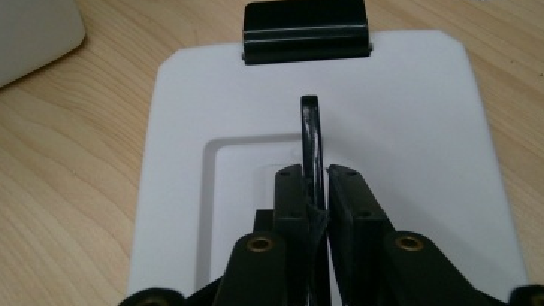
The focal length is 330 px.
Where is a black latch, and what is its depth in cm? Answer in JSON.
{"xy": [313, 29], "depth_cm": 17.1}
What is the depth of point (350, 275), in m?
0.075
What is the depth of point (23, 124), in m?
0.211
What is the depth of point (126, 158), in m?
0.196
